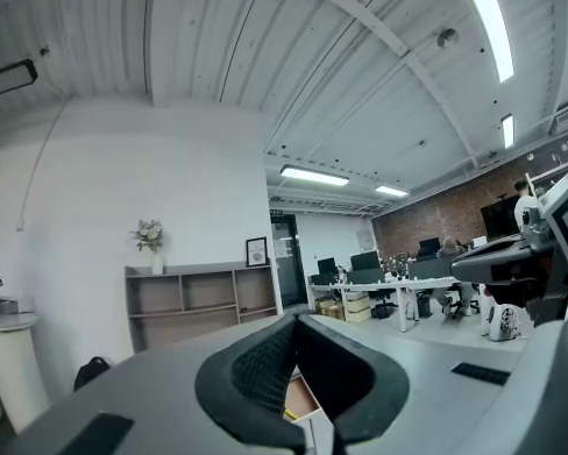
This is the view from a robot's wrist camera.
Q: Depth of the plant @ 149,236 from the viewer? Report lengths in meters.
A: 0.875m
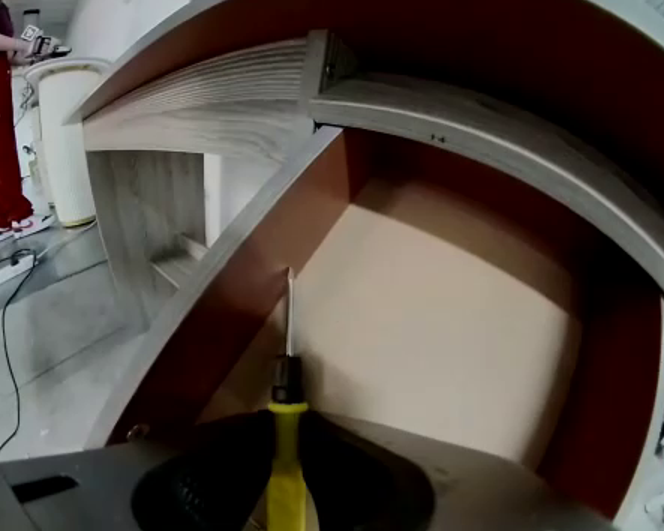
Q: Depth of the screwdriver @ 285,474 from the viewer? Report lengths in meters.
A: 0.082m
